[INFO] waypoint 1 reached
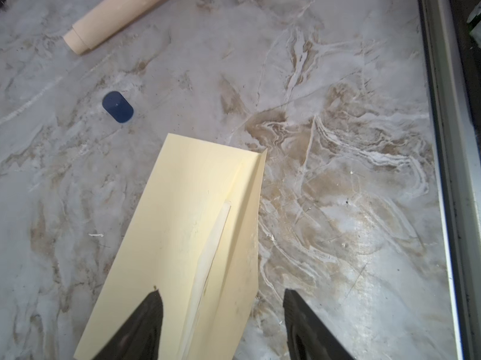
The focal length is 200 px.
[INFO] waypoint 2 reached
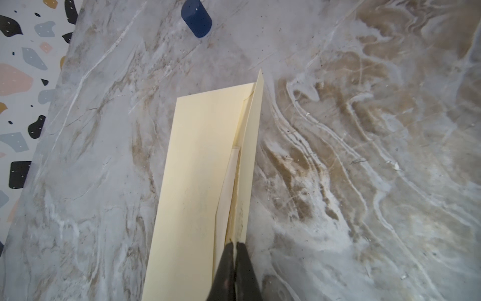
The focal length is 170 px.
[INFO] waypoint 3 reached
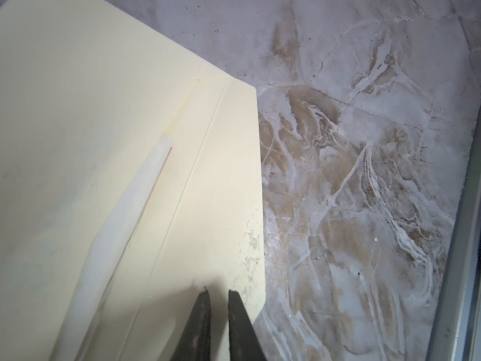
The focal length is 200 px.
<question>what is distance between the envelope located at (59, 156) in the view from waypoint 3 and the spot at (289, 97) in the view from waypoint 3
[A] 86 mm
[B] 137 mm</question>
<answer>B</answer>
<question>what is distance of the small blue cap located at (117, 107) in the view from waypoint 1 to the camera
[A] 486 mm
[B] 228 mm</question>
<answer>B</answer>
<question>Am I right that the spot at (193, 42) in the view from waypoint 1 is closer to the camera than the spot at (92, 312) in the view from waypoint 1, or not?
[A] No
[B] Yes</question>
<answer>A</answer>
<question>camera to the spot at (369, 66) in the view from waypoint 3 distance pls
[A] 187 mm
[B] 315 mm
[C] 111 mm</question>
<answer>A</answer>
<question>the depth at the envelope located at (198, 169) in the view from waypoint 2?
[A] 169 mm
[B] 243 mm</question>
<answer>A</answer>
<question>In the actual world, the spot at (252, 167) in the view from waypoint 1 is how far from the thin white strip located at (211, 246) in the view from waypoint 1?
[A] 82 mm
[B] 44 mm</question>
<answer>A</answer>
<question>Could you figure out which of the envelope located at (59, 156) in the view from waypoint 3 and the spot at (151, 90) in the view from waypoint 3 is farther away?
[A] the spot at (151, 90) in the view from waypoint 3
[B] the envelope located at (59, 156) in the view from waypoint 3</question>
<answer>A</answer>
